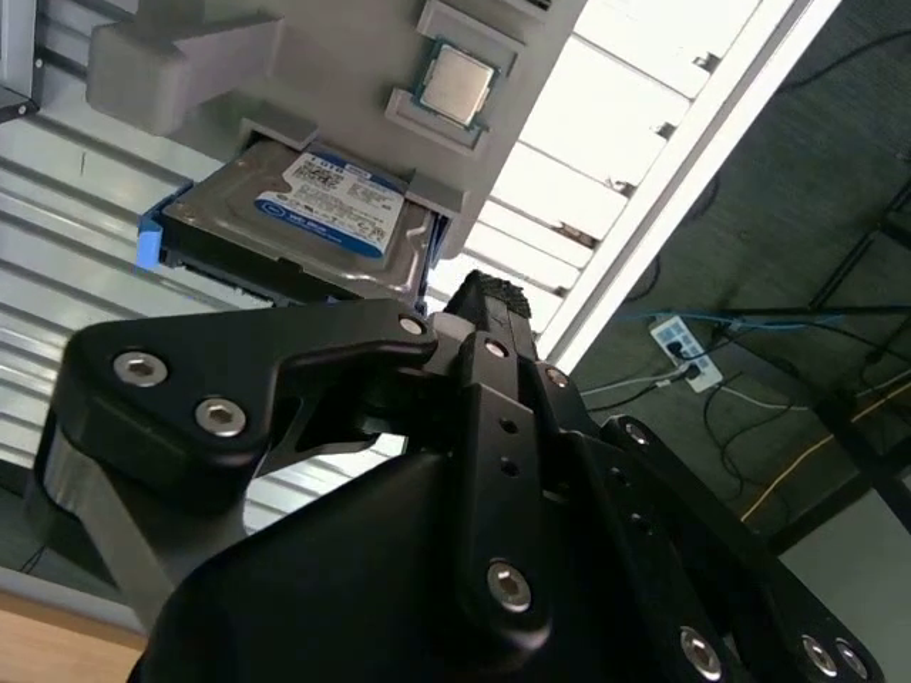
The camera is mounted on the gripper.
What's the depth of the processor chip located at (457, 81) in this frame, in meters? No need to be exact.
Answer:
about 0.30 m
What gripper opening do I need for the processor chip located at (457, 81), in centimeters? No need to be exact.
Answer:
about 3 cm
